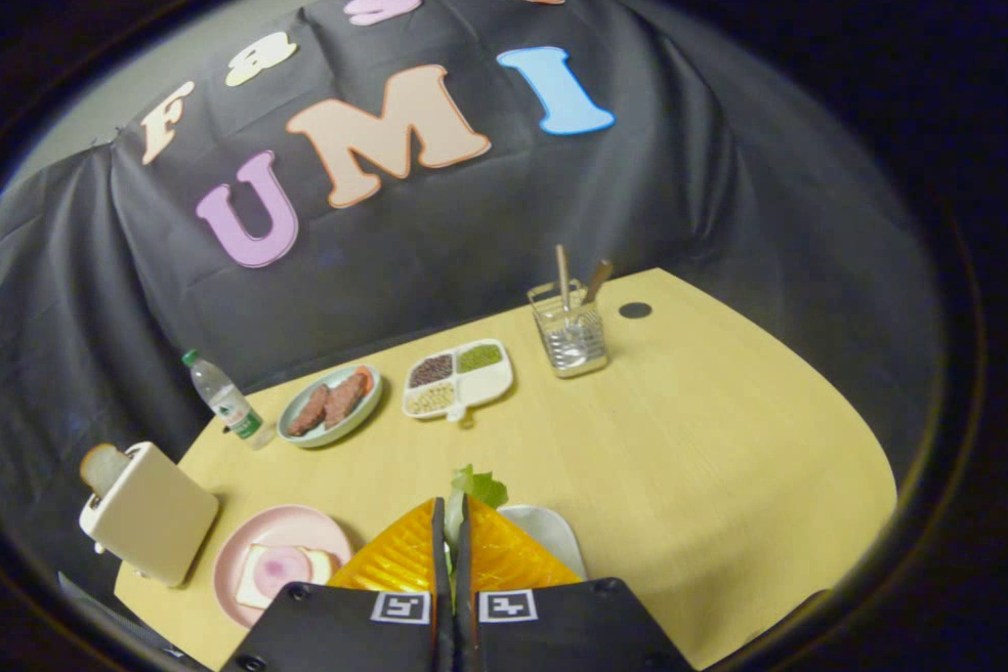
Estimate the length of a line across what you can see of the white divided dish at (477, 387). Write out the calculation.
Physical size ≈ 17.0 cm
Opposite edges: (402, 400), (512, 366)
Size in the image = √((512 - 402)² + (400 - 366)²) = 115 px
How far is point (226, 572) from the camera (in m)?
0.257
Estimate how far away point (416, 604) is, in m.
0.061
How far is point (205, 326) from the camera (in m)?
0.781
